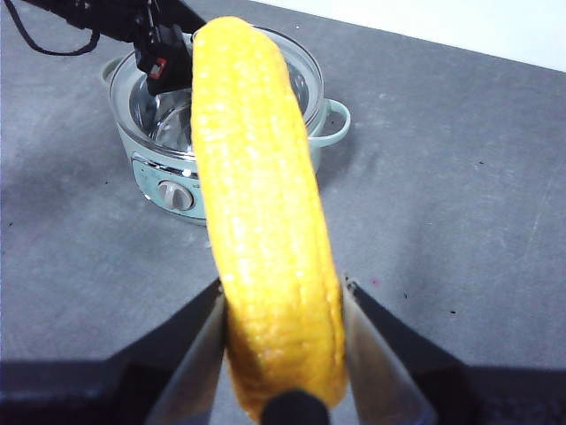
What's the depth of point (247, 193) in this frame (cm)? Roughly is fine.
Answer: Depth: 11 cm.
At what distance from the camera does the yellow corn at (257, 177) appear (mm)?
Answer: 112 mm, roughly.
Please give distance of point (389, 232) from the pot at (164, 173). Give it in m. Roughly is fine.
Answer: Somewhere around 0.28 m.
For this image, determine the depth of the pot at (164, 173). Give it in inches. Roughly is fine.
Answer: The pot at (164, 173) sits about 16 in away.
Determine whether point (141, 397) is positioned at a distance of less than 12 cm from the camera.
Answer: yes
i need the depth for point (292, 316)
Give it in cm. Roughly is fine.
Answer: 11 cm from the camera.
